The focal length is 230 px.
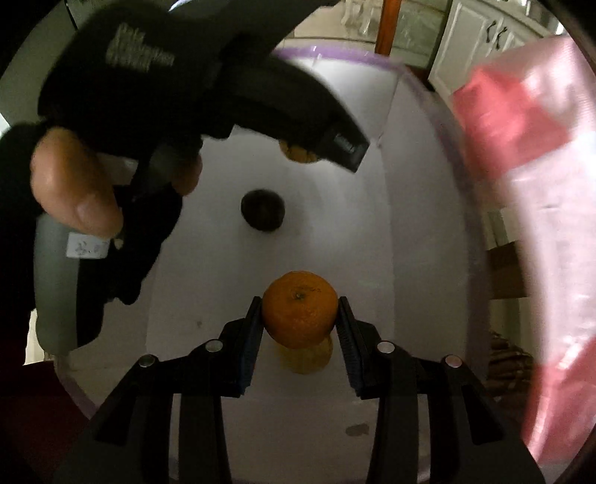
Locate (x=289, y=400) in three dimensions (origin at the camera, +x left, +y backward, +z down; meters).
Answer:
(0.008, -0.164, 0.129)

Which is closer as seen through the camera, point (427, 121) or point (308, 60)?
point (427, 121)

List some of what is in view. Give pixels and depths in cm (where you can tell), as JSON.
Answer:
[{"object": "pink bag", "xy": [528, 156]}, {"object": "orange", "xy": [299, 309], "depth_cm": 10.0}]

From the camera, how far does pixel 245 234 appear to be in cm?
22.0

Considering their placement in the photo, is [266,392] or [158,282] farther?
[158,282]

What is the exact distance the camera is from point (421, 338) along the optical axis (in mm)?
145

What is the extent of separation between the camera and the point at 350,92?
0.641ft

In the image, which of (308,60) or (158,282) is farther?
(158,282)

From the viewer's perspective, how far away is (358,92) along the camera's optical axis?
0.632 ft

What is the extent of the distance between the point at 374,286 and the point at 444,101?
124.1 centimetres

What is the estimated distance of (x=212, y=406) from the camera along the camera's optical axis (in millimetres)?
48

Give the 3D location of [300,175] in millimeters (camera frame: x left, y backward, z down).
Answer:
(-3, -238, -78)

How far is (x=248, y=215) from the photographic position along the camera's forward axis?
21.1 cm

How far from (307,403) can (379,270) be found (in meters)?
0.135

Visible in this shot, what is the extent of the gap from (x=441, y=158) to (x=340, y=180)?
4.65 inches

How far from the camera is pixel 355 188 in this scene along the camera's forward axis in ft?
0.749

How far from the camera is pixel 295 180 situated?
0.773 feet

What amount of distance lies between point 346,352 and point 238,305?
5.26 inches
